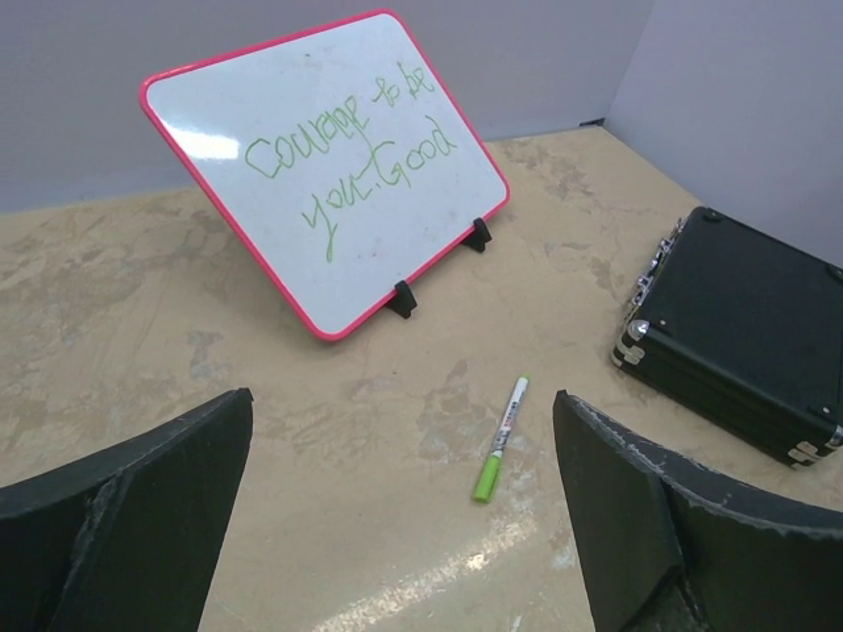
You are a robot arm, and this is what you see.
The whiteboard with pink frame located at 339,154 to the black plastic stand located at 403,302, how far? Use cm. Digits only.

16.6

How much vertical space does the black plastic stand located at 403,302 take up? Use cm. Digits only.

3.3

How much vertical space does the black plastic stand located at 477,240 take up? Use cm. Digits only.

3.3

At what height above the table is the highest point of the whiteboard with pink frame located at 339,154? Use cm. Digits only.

17.6

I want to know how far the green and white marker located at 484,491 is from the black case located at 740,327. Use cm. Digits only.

32.2

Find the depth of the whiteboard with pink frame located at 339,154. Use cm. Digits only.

52.7

